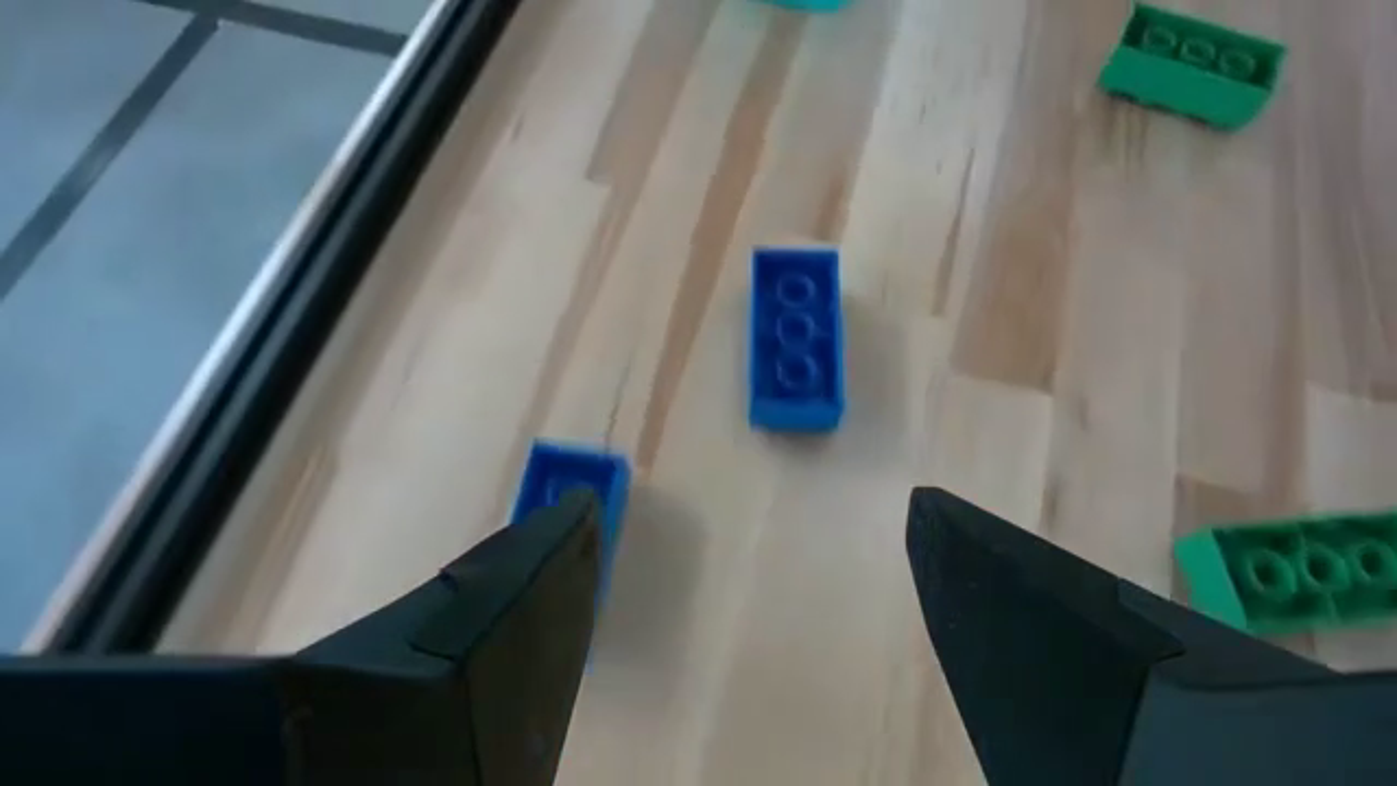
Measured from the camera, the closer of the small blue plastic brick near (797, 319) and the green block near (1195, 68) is the small blue plastic brick.
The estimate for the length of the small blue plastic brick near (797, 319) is 2.7 inches.
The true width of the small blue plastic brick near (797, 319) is 1.3 inches.
